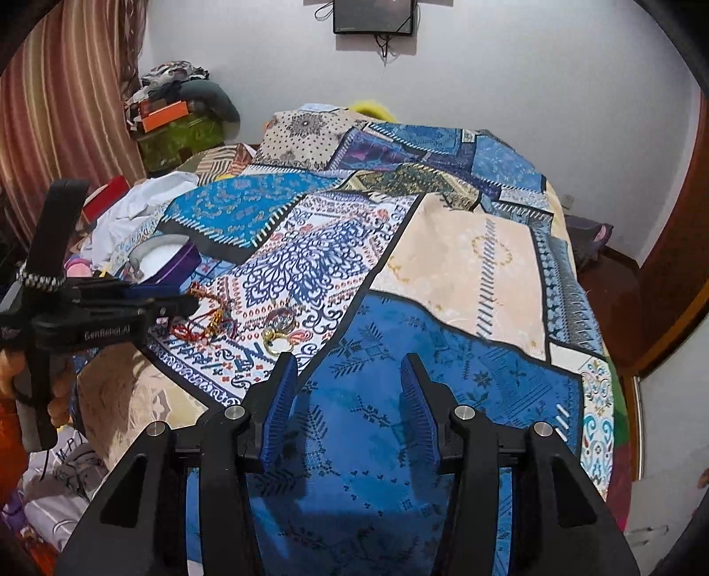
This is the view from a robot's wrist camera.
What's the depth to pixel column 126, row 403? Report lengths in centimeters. Estimated at 13.4 cm.
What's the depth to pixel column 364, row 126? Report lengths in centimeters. Estimated at 64.5 cm.
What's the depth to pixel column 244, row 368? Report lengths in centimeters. Estimated at 15.6 cm.
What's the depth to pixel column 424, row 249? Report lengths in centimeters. Estimated at 26.6 cm.
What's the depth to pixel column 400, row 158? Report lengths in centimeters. Estimated at 61.8 cm.
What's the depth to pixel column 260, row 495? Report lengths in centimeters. Estimated at 9.2 cm.
